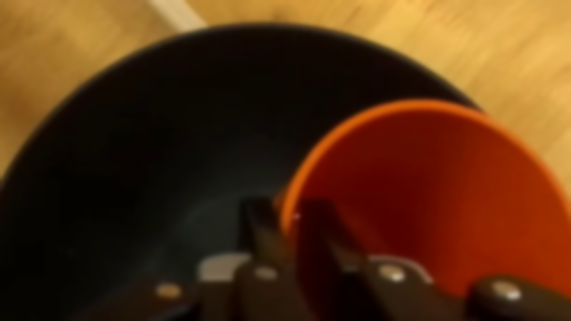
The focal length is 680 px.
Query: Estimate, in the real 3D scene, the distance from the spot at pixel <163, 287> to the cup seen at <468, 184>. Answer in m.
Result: Approximately 0.11m.
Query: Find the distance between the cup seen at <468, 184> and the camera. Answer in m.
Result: Roughly 0.19m from the viewpoint.
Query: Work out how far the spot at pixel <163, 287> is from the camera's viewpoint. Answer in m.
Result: 0.12m from the camera.
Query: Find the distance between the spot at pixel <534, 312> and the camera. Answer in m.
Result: 0.12m.
